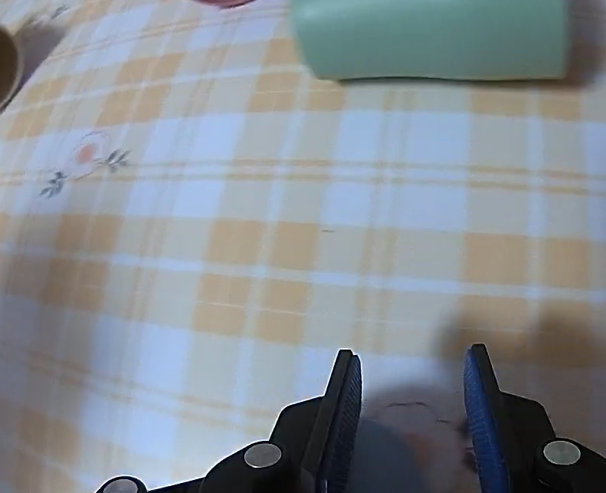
For point [470, 203] and point [130, 289], which is farther from the camera? point [130, 289]
How far is point [442, 53] from where the picture was taken in m? No need to be exact. Just the number. 0.16
Is point [254, 374] at less than 0.4 metres from the camera? Return a boolean. true
Find the distance between point [404, 340] and point [492, 206]. [m] No need to be exact. Just the number. 0.06
